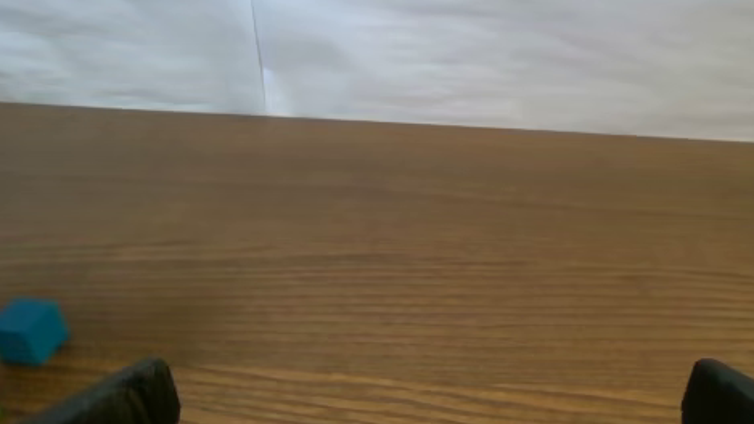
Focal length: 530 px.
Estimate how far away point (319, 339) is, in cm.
33.8
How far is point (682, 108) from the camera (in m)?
0.608
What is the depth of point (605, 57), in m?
0.581
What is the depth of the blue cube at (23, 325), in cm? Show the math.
Actual size ≈ 3.9 cm
Edges: (5, 307), (52, 354)
Size in the image = √((52 - 5)² + (354 - 307)²) = 66 px
Depth = focal length × actual size / size in the image = 530 × 3.9 / 66 = 31.3 cm
